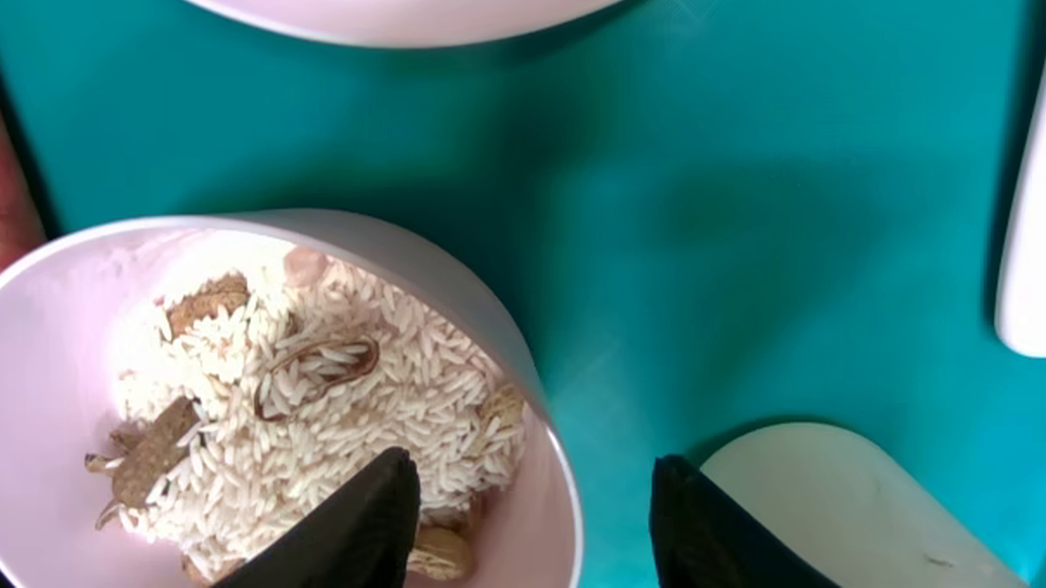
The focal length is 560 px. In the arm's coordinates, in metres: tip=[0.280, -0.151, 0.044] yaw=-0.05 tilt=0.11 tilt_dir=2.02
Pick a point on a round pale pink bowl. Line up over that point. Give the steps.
Round pale pink bowl: pixel (59, 301)
Spot straight below the gripper: (542, 345)
Offset right in the image ≈ -0.089 m
Offset up in the image ≈ 0.024 m
Image right, in the arm's axes = (cos(yaw), sin(yaw)) = (cos(-0.05), sin(-0.05)) = (0.999, -0.050)
Image up, in the arm's axes = (-sin(yaw), cos(yaw)) = (0.050, 0.999)
Move = offset right × image right + offset up × image up = -0.089 × (0.999, -0.050) + 0.024 × (0.050, 0.999) = (-0.088, 0.028) m
Target = tip + move = (0.280, -0.151) + (-0.088, 0.028) = (0.192, -0.123) m
Distance to move = √((-0.088)² + 0.028²) = 0.092 m
Lined up before moving (within 0.02 m)? 0.092 ≥ 0.02, so no
